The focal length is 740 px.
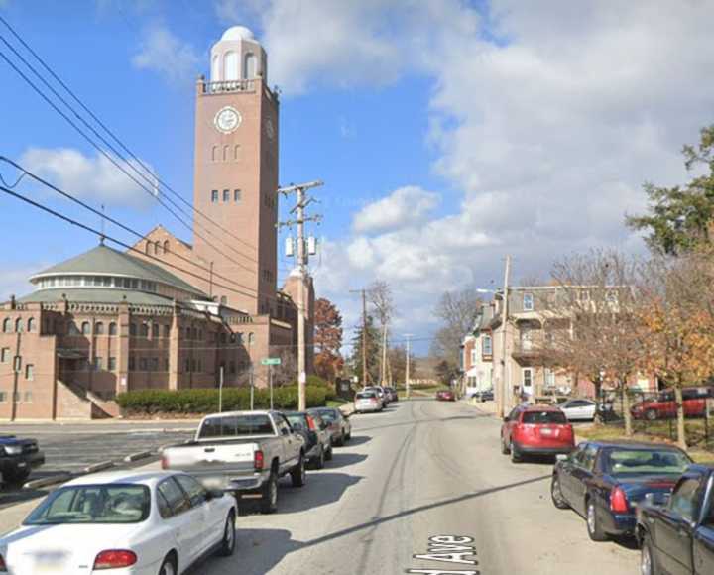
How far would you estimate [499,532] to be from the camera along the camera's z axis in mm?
10867

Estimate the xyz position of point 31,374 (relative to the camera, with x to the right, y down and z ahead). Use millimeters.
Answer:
(-24109, 6422, 54562)

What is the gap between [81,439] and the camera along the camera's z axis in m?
33.4

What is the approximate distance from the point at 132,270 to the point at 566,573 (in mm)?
63181

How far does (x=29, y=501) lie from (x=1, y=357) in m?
44.5

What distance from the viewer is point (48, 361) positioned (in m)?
54.7

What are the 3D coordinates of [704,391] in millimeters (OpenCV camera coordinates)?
(15809, 4713, 33531)

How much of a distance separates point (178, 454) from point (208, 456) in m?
0.49

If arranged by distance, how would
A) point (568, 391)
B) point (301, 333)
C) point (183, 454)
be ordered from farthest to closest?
point (568, 391) > point (301, 333) > point (183, 454)

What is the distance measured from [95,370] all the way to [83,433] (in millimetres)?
20652

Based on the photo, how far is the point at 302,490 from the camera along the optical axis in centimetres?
1573

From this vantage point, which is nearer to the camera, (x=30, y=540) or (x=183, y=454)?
(x=30, y=540)

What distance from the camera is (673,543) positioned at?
6.76 metres

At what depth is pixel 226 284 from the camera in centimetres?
7925

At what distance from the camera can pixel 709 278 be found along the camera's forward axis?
19500 millimetres

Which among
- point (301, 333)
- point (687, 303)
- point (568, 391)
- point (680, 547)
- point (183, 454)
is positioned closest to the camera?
point (680, 547)

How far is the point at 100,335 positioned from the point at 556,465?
5095cm

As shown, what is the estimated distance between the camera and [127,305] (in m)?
59.3

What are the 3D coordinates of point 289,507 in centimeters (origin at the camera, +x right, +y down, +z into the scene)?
(-124, 401, 1346)

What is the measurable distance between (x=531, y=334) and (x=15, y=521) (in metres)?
30.4

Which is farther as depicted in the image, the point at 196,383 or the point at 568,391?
the point at 196,383

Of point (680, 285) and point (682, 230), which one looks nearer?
point (680, 285)

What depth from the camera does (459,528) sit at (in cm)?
1116
